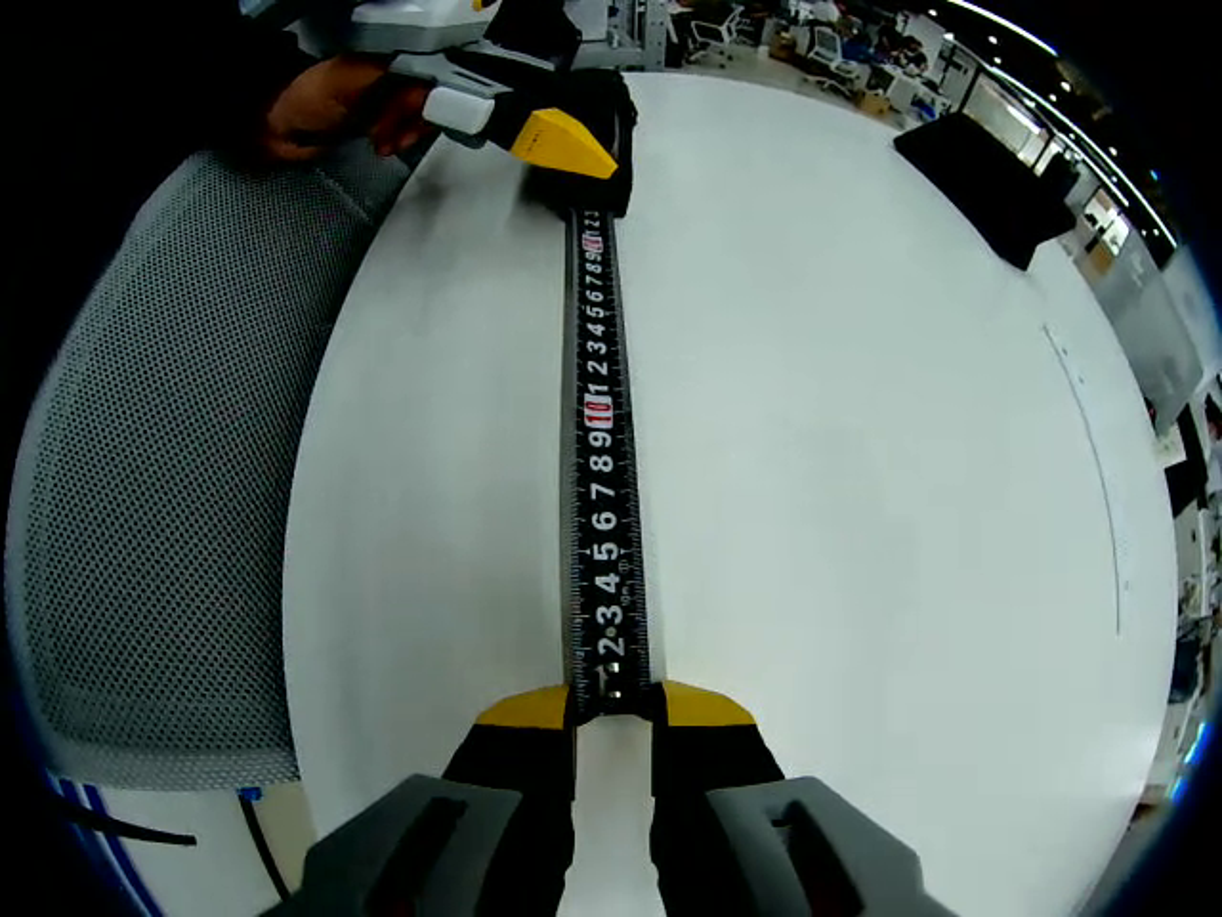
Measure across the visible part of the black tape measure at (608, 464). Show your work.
True size ≈ 2.3 cm
Opposite edges: (566, 467), (635, 463)
Apparent size = sqrt((635 - 566)^2 + (467 - 463)^2) = 69 px
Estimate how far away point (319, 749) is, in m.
0.111
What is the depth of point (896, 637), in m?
0.128
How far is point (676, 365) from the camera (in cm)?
15.9
